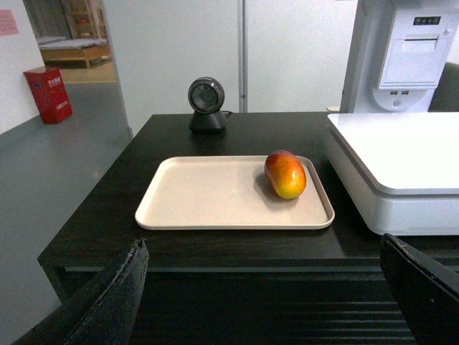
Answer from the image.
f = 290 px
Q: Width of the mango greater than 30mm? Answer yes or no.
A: yes
